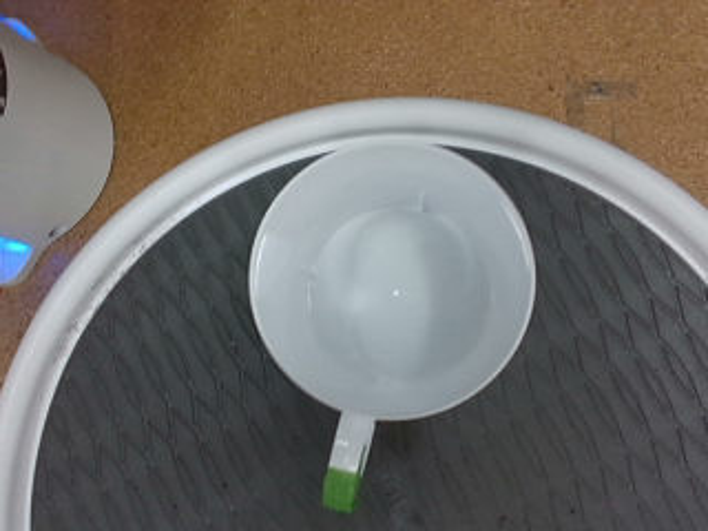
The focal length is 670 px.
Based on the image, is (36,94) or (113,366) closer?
(113,366)

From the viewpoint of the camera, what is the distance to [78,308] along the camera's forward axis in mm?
257

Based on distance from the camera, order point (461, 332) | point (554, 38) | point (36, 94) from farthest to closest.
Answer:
point (554, 38), point (36, 94), point (461, 332)

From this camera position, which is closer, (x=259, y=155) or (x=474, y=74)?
(x=259, y=155)

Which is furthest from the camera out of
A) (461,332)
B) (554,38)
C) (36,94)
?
(554,38)

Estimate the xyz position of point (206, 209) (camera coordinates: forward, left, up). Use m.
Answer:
(0.262, 0.061, 0.022)

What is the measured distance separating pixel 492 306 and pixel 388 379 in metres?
0.044

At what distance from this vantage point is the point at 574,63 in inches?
17.34

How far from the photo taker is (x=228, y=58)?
460mm

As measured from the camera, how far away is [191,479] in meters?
0.249

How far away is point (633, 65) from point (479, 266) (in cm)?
27.2

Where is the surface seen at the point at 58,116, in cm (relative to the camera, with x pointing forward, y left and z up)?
(40.8, 18.3, 8.9)

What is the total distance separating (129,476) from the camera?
0.825 ft

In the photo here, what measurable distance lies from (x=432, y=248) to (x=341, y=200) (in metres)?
0.044

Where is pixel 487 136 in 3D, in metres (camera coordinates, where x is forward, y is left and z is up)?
(0.250, -0.045, 0.048)

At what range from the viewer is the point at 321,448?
0.810 ft

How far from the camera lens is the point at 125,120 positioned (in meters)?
0.459

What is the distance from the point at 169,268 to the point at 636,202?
0.174m

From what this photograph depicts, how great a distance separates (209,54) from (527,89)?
21.4 centimetres

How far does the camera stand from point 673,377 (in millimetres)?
238

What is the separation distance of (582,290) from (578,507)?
7.5 centimetres

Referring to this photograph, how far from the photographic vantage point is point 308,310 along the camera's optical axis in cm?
23.8

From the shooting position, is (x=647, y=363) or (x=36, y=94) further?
(x=36, y=94)
